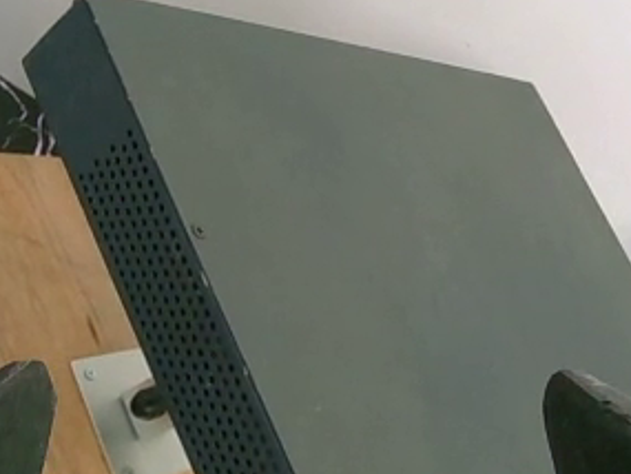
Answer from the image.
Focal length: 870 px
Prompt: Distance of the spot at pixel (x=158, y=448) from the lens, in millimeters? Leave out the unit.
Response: 624

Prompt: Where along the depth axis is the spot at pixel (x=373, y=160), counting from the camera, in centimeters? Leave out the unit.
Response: 41.2

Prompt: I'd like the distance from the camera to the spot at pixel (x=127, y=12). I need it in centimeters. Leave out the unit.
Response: 32.3

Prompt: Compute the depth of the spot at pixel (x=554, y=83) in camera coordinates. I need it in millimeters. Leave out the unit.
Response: 736

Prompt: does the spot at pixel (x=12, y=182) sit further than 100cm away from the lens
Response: No

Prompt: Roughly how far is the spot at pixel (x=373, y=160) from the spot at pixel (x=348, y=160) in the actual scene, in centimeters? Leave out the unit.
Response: 2.1

